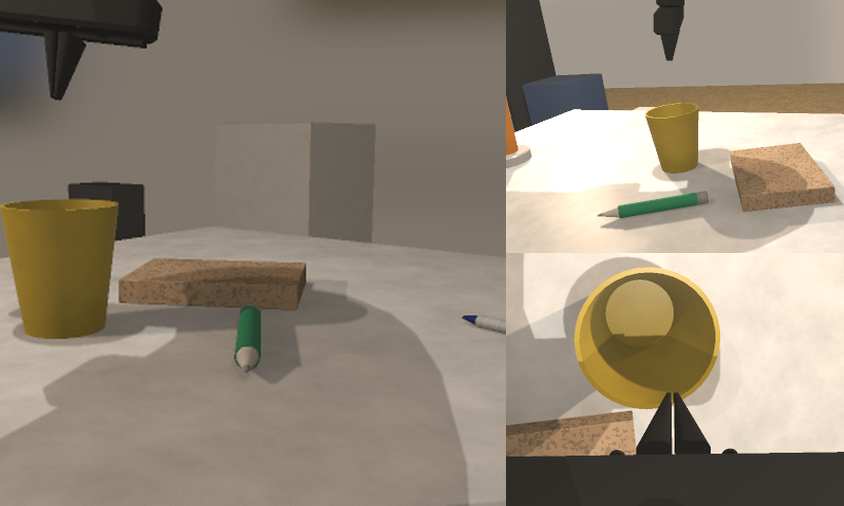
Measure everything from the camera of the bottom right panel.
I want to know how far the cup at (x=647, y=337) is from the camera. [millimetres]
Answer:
Around 347 millimetres.
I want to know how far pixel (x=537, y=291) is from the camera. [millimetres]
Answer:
Around 327 millimetres.
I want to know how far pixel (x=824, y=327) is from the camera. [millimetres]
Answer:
Around 371 millimetres.
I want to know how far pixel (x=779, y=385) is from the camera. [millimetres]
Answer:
Around 383 millimetres.
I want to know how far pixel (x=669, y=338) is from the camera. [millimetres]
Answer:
Around 339 millimetres.
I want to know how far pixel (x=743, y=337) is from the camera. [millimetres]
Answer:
Around 363 millimetres.
